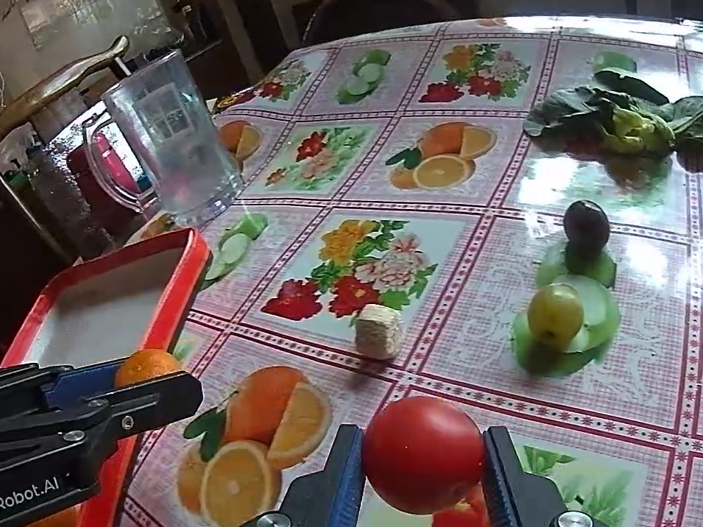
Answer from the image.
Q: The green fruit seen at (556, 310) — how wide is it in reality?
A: 0.024 meters
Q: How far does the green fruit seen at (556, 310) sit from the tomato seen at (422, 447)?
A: 0.104 meters
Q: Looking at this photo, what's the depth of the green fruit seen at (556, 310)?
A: 0.186 meters
